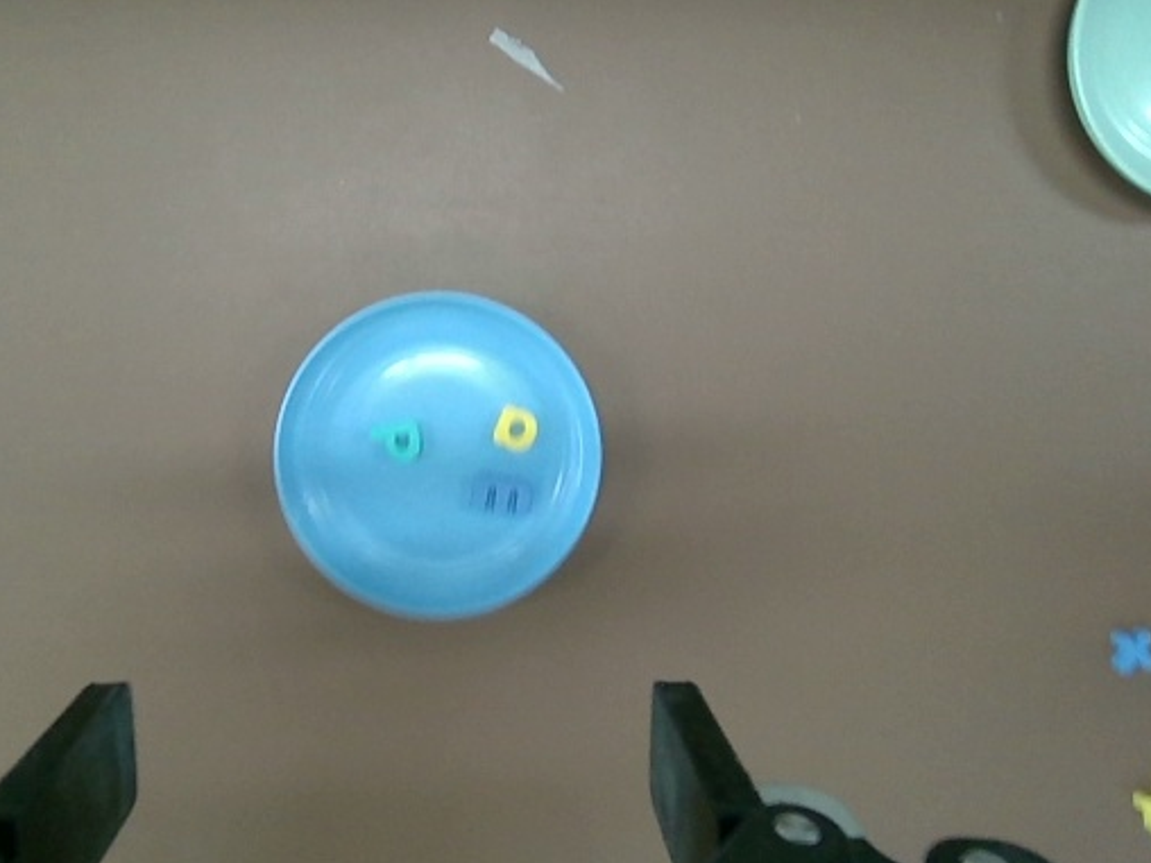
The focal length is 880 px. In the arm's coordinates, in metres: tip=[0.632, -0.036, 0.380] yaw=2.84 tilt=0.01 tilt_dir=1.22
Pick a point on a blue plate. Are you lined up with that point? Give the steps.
Blue plate: pixel (436, 440)
Spot straight below the gripper: (435, 408)
Offset right in the picture: about 0.000 m
Offset up in the picture: about -0.020 m
Picture right, in the arm's axes = (cos(yaw), sin(yaw)) = (cos(2.84), sin(2.84)) = (-0.955, 0.297)
Picture up, in the arm's axes = (-sin(yaw), cos(yaw)) = (-0.297, -0.955)
Move = offset right * picture right + offset up * picture up = 0.000 * (-0.955, 0.297) + (-0.020) * (-0.297, -0.955) = (0.006, 0.019) m
Goal = tip + move = (0.632, -0.036) + (0.006, 0.019) = (0.638, -0.017) m
Distance to move = sqrt(0.006^2 + 0.019^2) = 0.01992 m
Lined up (within 0.02 m)? 0.01992 < 0.02, so yes
